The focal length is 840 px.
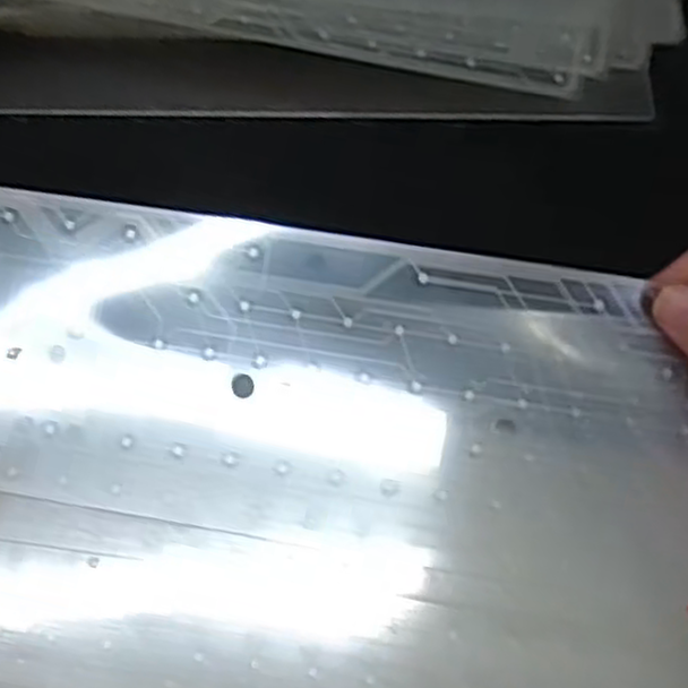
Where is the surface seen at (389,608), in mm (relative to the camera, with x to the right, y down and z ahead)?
(15, 88, 275)

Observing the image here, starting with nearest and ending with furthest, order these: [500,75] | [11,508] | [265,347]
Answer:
[11,508]
[265,347]
[500,75]

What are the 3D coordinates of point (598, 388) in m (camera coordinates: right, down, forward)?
(0.089, 0.018, 0.317)

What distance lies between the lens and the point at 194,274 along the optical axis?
306 millimetres

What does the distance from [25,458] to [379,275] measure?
14.2 cm

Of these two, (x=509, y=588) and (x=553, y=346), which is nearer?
(x=509, y=588)

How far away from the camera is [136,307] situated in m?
0.303

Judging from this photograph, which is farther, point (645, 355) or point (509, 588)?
point (645, 355)

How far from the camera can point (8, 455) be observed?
11.05 inches

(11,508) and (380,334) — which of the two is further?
(380,334)

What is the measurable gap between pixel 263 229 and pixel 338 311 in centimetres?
4.1

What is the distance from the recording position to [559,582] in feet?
0.946

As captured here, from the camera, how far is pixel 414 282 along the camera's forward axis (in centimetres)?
31.3

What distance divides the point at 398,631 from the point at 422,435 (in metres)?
0.070

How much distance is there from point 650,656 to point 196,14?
28.3 cm

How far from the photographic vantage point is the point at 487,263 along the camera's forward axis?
0.315m

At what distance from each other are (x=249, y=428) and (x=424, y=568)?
78mm

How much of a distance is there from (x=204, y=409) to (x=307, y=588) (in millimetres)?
74

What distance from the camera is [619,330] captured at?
31.9 centimetres

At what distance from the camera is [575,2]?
35.7cm

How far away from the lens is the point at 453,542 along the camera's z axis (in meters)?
0.290

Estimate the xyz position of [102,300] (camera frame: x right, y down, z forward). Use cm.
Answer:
(-8.9, -1.6, 30.3)

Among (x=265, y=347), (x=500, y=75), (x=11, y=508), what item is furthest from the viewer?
(x=500, y=75)
